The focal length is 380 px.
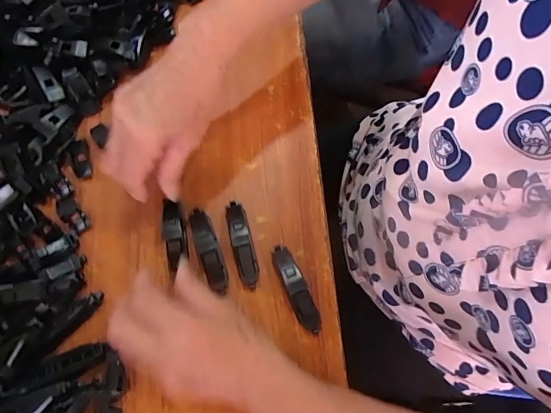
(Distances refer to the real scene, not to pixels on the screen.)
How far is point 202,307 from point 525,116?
0.25 m

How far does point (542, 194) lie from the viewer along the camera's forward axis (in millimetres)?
190

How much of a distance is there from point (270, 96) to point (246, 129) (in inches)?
1.83

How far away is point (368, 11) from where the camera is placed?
2.011ft

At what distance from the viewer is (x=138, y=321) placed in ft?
0.91

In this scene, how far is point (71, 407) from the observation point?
29.0 centimetres

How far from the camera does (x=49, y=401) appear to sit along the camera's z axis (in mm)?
289

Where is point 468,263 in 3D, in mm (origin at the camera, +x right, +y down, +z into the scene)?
(134, 40, 264)

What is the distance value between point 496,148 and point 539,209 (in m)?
0.04

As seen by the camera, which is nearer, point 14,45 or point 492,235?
point 492,235

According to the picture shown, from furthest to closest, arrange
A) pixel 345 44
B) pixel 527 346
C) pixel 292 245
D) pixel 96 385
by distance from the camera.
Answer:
pixel 345 44 > pixel 292 245 > pixel 96 385 > pixel 527 346

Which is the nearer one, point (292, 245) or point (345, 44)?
point (292, 245)

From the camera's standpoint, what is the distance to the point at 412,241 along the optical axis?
321mm

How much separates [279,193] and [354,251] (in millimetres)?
123

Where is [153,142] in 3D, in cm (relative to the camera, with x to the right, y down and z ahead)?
(-9.5, -5.0, 29.4)

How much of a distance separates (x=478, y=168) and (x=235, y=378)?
0.22 metres

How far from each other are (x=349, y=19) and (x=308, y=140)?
0.33 meters

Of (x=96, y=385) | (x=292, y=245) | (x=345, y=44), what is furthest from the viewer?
(x=345, y=44)

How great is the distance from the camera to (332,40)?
623mm

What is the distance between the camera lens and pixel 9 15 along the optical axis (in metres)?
0.37

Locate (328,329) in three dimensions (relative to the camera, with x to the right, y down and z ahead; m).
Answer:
(0.047, 0.109, 0.336)

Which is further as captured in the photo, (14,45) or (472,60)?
(14,45)

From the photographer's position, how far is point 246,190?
37.6 centimetres
